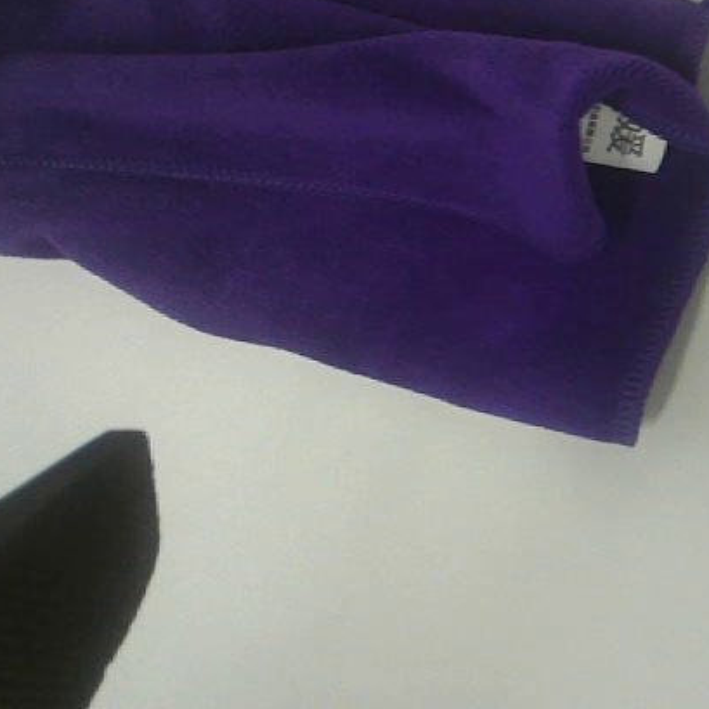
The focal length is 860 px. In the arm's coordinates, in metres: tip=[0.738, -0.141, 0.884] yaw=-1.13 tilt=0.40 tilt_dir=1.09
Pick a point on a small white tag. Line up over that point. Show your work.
Small white tag: pixel (621, 139)
Spot straight below the gripper: (587, 343)
Error right in the picture ≈ 0.010 m
Error up in the picture ≈ 0.061 m
Picture right, in the arm's axes = (cos(yaw), sin(yaw)) = (cos(-1.13), sin(-1.13)) = (0.427, -0.904)
Picture up, in the arm's axes = (-sin(yaw), cos(yaw)) = (0.904, 0.427)
Move = error right × picture right + error up × picture up = 0.010 × (0.427, -0.904) + 0.061 × (0.904, 0.427) = (0.059, 0.017) m
Target = tip + move = (0.738, -0.141) + (0.059, 0.017) = (0.797, -0.124) m
Distance to move = √(0.059² + 0.017²) = 0.061 m
Lined up before moving (within 0.02 m)? 0.061 ≥ 0.02, so no
